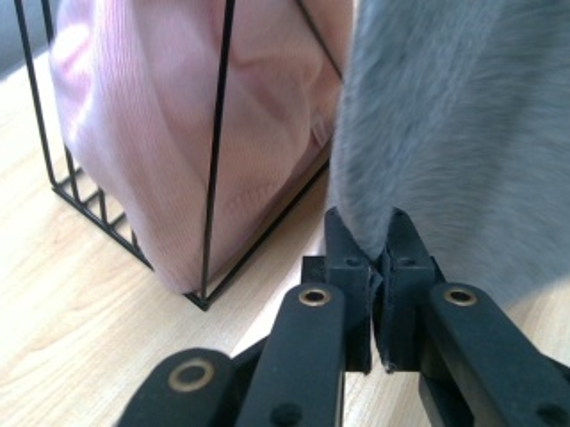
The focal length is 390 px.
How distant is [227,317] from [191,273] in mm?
38

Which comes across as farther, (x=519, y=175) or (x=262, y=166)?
(x=262, y=166)

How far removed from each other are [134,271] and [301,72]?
6.62 inches

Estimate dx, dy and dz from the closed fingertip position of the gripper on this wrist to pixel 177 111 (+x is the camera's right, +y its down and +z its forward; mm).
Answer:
(-64, -47, 48)

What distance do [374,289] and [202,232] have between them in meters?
0.14

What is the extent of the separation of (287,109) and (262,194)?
0.06 m

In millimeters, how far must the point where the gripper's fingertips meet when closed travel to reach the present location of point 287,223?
162

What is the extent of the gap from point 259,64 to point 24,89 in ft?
0.99

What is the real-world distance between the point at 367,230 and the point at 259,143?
136 millimetres

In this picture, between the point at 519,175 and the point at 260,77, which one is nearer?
the point at 519,175

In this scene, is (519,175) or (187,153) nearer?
(519,175)

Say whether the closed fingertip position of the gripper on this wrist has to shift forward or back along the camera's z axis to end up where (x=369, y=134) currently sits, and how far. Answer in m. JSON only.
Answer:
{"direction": "back", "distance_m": 0.034}

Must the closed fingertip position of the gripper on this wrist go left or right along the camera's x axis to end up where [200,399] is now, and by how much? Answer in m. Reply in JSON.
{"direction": "left", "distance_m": 0.033}

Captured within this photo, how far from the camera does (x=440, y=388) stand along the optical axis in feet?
0.22

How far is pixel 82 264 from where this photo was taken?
0.27 metres

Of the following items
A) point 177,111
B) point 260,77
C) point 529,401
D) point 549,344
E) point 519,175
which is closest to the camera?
point 529,401

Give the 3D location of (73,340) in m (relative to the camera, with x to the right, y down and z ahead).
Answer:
(-0.127, 0.077, 0.246)

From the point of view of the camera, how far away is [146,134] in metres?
0.16

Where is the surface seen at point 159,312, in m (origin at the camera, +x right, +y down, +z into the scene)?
(-0.078, 0.062, 0.249)

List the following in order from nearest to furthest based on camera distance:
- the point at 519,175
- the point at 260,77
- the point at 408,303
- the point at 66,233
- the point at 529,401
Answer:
the point at 529,401, the point at 408,303, the point at 519,175, the point at 260,77, the point at 66,233

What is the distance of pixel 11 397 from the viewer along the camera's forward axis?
233 mm

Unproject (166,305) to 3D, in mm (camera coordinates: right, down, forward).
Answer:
(-74, 58, 251)

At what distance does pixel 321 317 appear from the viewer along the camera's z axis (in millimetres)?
66

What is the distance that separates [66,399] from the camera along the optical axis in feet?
0.75

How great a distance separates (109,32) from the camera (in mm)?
134

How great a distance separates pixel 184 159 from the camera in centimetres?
17.5

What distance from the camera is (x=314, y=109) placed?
0.25 metres
